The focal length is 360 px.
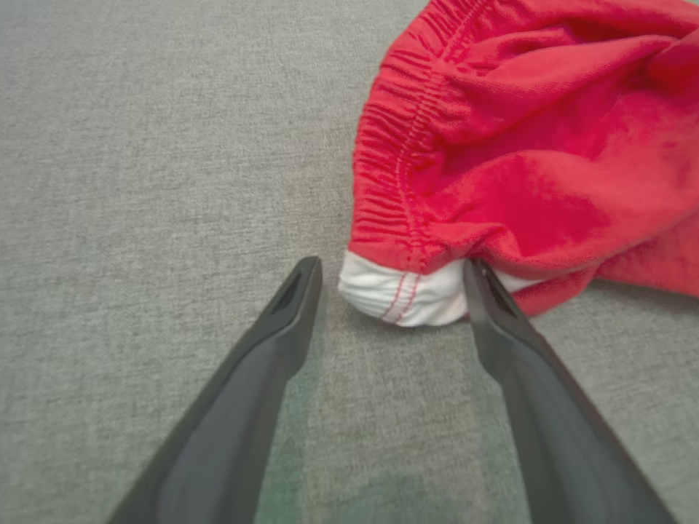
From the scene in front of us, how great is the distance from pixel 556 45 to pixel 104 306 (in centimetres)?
17.0

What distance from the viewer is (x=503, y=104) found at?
0.10 m

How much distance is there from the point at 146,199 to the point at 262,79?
0.08 meters

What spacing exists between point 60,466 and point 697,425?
17.3 centimetres

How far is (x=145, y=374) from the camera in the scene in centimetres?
10.0

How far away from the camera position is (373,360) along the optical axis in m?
0.10

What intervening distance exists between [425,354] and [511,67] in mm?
93

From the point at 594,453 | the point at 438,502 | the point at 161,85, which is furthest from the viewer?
the point at 161,85

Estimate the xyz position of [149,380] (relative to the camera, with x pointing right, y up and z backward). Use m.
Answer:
(-0.053, -0.032, -0.099)

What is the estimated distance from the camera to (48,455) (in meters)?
0.09

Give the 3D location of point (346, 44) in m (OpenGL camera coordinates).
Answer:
(-0.001, 0.116, -0.185)

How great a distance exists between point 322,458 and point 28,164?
0.499ft

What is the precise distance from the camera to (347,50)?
0.18m

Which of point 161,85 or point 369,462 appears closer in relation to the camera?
point 369,462

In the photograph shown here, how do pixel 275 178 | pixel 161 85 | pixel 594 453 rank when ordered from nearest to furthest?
pixel 594 453 → pixel 275 178 → pixel 161 85

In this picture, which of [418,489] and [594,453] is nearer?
[594,453]

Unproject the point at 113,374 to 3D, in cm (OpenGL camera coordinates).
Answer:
(-6.4, -3.0, -10.0)

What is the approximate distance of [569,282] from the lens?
0.10m

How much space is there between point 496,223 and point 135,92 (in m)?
0.17

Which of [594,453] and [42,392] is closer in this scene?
[594,453]

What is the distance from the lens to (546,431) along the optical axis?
0.195ft

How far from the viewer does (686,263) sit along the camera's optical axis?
0.10 metres

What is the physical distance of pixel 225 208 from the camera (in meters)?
0.13
